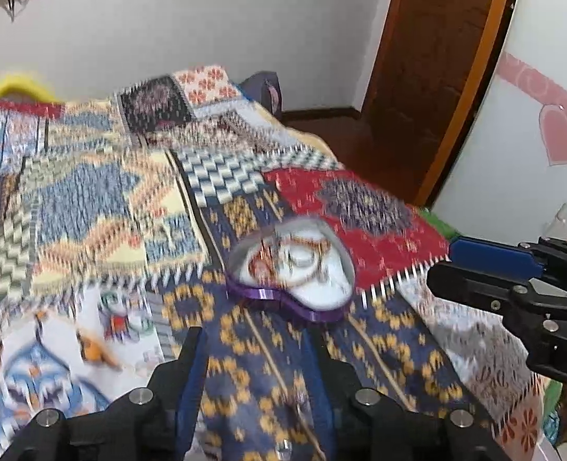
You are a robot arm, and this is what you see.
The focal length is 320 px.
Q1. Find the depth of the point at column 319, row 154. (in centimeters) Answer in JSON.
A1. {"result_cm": 51.3}

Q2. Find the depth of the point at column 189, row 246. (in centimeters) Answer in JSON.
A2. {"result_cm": 28.1}

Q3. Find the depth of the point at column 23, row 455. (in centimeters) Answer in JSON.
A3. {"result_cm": 4.0}

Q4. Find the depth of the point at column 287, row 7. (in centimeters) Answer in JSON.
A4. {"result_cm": 137.2}

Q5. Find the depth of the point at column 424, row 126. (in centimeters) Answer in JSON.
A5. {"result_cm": 174.6}

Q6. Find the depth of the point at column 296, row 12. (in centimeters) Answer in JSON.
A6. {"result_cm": 141.8}

